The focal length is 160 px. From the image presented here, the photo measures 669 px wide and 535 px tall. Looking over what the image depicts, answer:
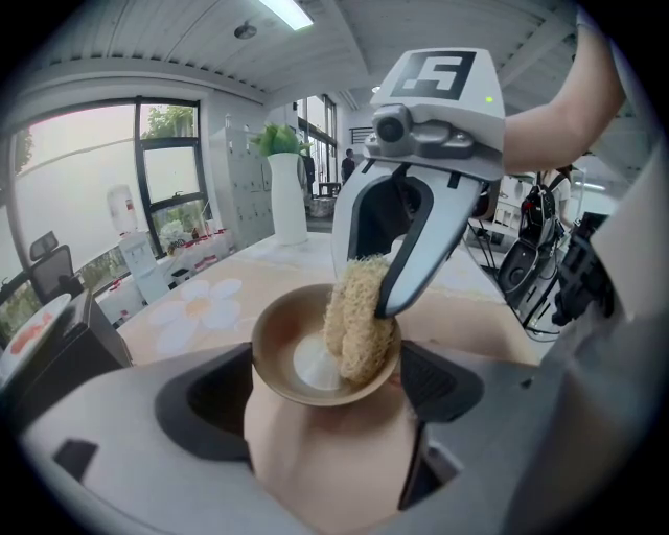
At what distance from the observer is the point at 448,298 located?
0.206m

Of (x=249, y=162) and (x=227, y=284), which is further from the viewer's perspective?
(x=249, y=162)

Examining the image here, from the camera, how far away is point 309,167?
10.858 ft

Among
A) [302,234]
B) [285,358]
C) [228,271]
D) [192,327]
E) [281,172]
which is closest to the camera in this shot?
[285,358]

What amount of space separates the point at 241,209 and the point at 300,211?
2075 mm

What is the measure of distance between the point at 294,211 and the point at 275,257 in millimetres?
134

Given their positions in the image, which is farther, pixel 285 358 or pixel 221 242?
pixel 221 242

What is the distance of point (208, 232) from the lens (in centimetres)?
197.9

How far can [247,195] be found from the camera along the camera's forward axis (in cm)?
199.0

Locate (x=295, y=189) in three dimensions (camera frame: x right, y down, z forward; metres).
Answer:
(-0.094, -0.198, 0.374)

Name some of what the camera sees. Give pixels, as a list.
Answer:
- bowl [303, 361]
- loofah scrubber [360, 319]

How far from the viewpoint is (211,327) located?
170 mm

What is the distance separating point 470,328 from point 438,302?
2.29 inches

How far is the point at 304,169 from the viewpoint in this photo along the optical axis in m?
3.204

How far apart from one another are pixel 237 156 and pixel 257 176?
43.4cm

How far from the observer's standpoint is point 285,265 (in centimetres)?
31.4

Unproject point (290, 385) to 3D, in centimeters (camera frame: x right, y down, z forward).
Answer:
(-3.1, 8.9, 9.9)

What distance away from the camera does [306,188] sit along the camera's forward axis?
345.0 cm
